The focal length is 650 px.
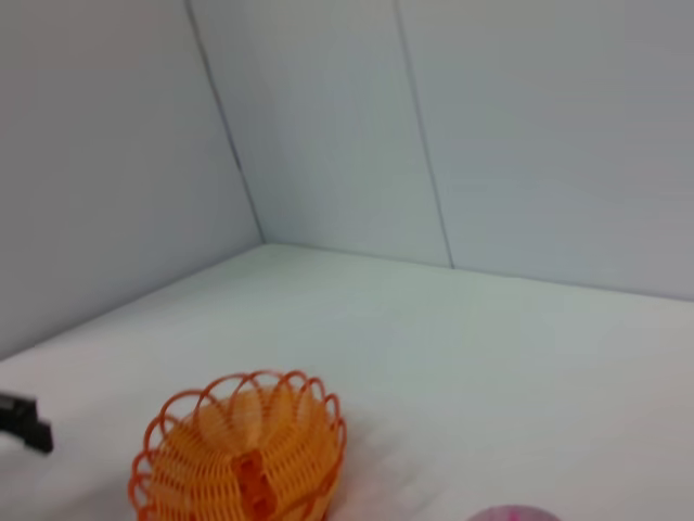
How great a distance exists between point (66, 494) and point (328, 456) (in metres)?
0.218

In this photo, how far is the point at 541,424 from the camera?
15.69 inches

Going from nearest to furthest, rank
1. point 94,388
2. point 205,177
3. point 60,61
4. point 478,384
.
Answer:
point 478,384, point 94,388, point 60,61, point 205,177

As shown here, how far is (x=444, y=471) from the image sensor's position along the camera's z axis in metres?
0.383

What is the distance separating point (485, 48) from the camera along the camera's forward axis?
1.754 ft

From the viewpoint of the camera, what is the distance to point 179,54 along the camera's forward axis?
0.888 m

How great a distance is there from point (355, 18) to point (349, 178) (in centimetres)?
18.3

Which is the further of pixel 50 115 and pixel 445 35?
pixel 50 115

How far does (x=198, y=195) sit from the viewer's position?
93.3 cm

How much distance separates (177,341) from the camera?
0.704 metres

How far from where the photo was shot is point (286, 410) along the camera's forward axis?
0.453 meters

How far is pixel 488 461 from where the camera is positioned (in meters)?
0.380

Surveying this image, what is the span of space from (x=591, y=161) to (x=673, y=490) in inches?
10.26

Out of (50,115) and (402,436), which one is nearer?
(402,436)

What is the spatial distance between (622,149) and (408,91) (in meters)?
0.222

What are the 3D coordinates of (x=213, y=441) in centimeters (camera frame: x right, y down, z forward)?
(-9.6, 12.2, 45.0)

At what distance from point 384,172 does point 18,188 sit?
0.447 meters

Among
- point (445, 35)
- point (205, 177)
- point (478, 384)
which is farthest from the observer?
point (205, 177)

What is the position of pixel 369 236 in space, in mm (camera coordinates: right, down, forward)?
(18, -31, 781)

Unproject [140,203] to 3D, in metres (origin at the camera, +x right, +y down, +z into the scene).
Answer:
(-0.287, -0.079, 0.888)

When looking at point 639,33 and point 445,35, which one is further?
point 445,35

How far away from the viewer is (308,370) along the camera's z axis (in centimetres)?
55.3

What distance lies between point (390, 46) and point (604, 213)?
0.254m
